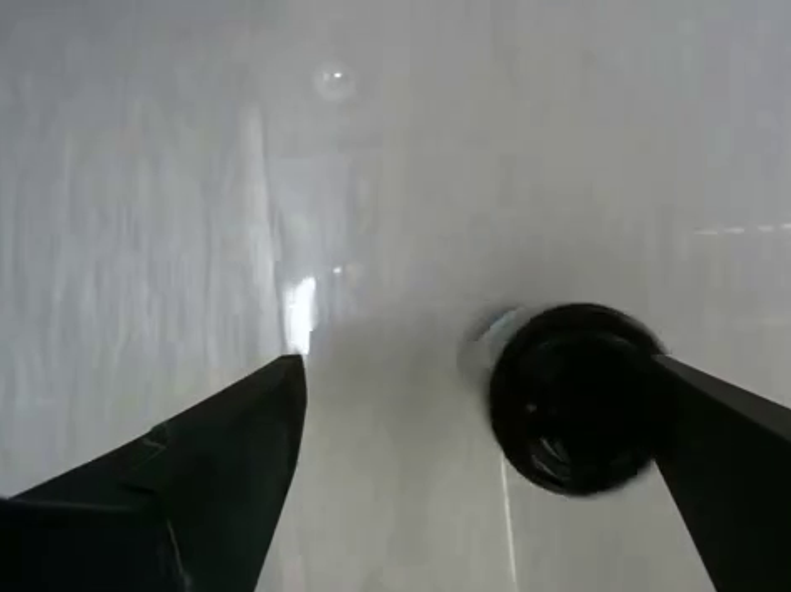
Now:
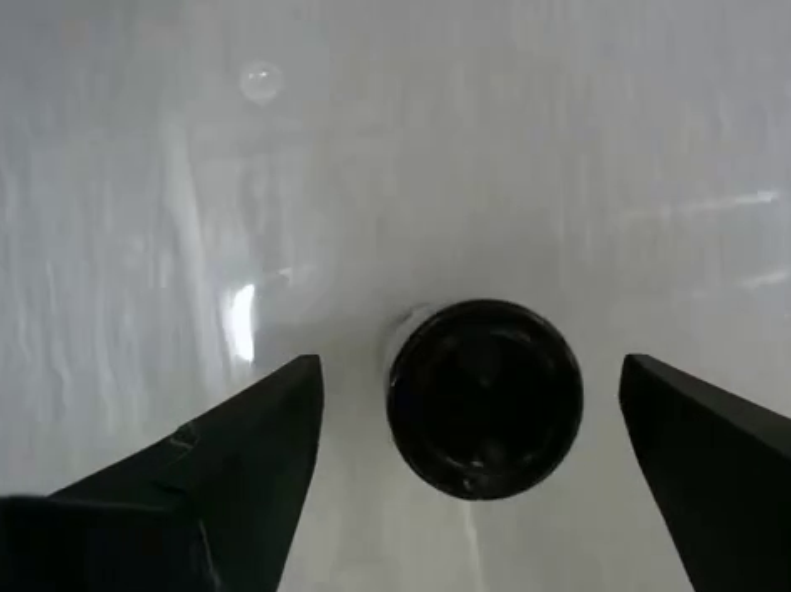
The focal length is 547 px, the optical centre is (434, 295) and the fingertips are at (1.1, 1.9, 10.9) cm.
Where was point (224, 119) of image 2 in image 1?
[301, 119]
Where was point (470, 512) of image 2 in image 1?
[511, 517]
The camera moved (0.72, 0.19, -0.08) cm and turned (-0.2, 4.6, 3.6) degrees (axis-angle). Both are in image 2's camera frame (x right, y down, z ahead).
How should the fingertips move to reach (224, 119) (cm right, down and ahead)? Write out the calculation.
Match in image 1: (301, 119)
Lens distortion: small
Without the rotation = (301, 119) rotated by (0.2, -4.6, -3.6) degrees = (242, 123)
Disparity in x = 242 - 224 = 18 px
Pixels from centre = 242 - 434 = -192 px
Depth = (focal length * move right - pixels from centre * move ahead) / disparity = (547 * 0.72 - (-192) * (-0.08)) / 18 = (393.84 - 15.36) / 18 = 378.48 / 18 = 21.0 cm
Right of the camera = (x - centre x) * depth / focal length = (224 - 434) * 21.0 / 547 = -8.1 cm
Down from the camera = (y - centre y) * depth / focal length = (119 - 295) * 21.0 / 547 = -6.8 cm
From the fingertips = (right, down, depth) - fingertips = (-8.1, -6.8, 21.0) - (1.1, 1.9, 10.9) = (-9.2, -8.7, 10.1) cm
Between the fingers? no
